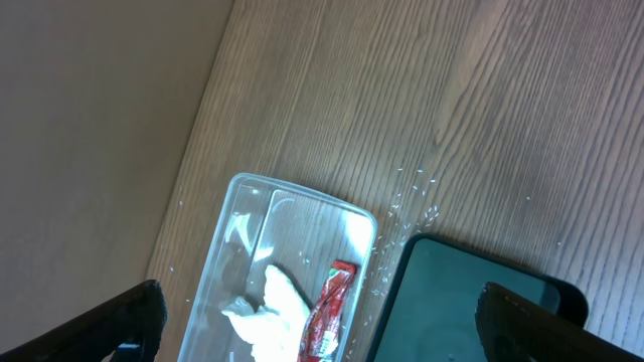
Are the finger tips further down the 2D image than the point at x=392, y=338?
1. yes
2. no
2
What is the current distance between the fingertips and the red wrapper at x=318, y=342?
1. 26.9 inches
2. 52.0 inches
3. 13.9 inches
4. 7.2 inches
3
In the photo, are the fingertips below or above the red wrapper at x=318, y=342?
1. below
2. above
2
